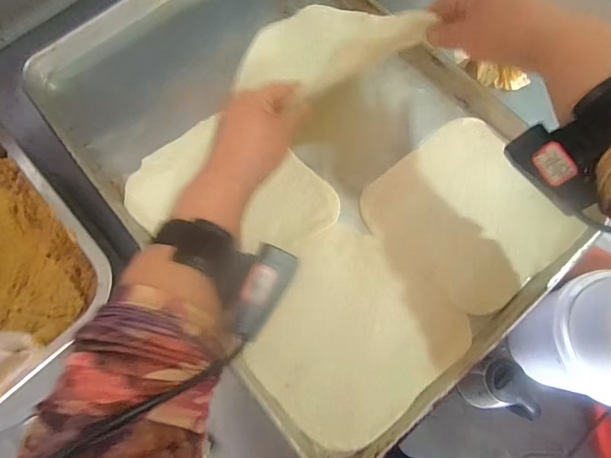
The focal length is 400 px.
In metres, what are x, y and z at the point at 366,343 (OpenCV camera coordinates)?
(0.062, 0.113, 0.394)

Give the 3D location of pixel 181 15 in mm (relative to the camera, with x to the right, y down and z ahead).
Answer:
(-173, -301, 565)

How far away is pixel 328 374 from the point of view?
1.280 ft

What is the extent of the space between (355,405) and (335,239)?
165 millimetres

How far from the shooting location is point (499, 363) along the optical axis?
97.9cm

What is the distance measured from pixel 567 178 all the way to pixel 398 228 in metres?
0.184

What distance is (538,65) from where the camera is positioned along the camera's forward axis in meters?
0.273

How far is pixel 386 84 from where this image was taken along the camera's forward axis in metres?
0.482

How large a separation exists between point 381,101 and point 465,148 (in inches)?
4.70

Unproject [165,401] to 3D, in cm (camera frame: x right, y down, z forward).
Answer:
(-8.1, 10.2, 24.3)

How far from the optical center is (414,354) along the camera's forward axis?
1.252 feet

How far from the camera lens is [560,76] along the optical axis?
264 millimetres

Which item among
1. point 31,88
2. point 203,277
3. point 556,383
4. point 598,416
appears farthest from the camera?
point 556,383

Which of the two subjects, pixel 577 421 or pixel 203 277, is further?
pixel 577 421

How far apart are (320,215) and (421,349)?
0.173 m

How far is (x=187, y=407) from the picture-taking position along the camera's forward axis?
0.836 feet

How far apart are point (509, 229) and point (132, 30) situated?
0.551 meters

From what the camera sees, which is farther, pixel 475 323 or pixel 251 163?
pixel 475 323

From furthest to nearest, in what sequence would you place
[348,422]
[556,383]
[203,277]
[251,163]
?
[556,383]
[348,422]
[251,163]
[203,277]

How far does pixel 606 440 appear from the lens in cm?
86.6

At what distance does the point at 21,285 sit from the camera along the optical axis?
46.7 cm

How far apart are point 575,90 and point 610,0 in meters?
0.552

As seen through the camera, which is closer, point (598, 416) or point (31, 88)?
point (31, 88)
